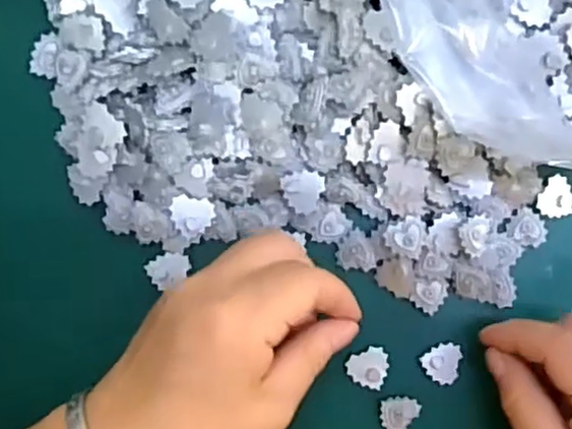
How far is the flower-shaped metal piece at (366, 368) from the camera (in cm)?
33.2
